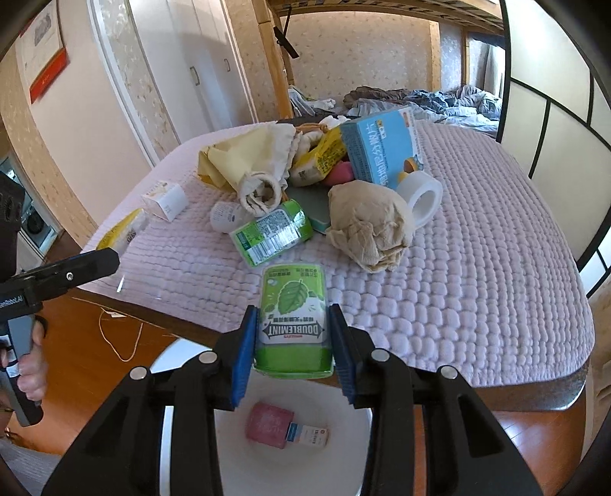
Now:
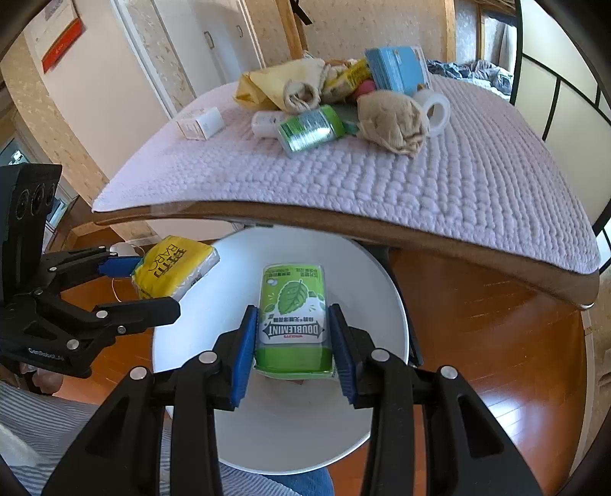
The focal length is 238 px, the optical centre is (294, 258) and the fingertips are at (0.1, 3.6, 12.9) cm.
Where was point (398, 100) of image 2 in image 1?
[378, 204]
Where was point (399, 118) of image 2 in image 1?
[377, 230]
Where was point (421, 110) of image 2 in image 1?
[405, 213]
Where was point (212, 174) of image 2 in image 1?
[171, 279]
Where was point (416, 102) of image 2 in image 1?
[400, 199]
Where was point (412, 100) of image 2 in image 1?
[395, 197]
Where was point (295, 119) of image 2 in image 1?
[253, 225]
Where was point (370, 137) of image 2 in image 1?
[341, 248]
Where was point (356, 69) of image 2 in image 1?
[330, 145]
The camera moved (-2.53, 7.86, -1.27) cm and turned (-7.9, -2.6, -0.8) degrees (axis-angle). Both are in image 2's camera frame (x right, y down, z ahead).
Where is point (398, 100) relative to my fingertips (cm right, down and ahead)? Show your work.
Match in image 1: (378, 204)
Lens distortion: too large to triangulate
Depth ≈ 15.5 cm
Right of the camera ≈ 8.9 cm
Down from the camera ≈ -13.5 cm
Offset = (right, down, depth) - fingertips = (8.9, -13.5, 15.5) - (0.1, 3.6, 12.9) = (8.8, -17.1, 2.6) cm
Is that point where the fingertips would close? no
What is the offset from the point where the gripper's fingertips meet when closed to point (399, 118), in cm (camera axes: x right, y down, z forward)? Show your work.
Match in image 1: (377, 230)
Lens distortion: too large to triangulate
Depth ≈ 15.9 cm
Right of the camera ≈ 8.8 cm
Down from the camera ≈ -11.7 cm
Offset = (right, down, depth) - fingertips = (8.8, -11.7, 15.9) - (0.1, 3.6, 12.9) = (8.7, -15.3, 3.0) cm
Is that point where the fingertips would close? no
